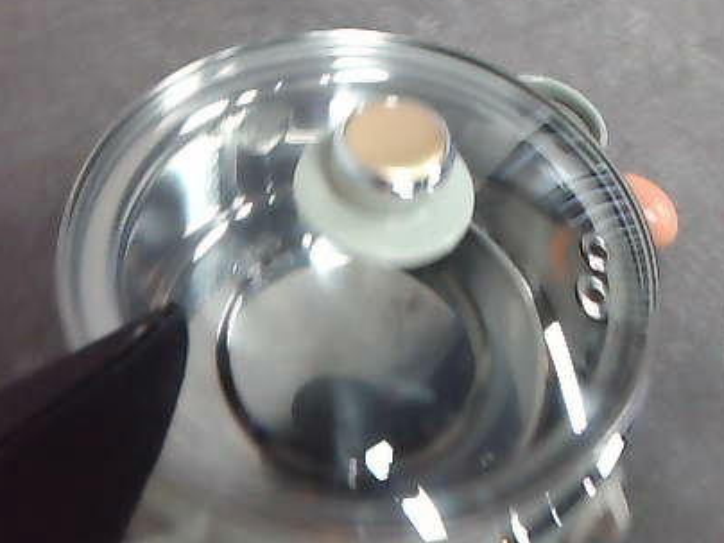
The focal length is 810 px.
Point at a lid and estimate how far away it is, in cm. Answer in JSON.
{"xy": [405, 258], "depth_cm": 29.8}
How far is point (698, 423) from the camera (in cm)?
46.4
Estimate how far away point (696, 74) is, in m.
0.67
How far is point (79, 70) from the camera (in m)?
0.55
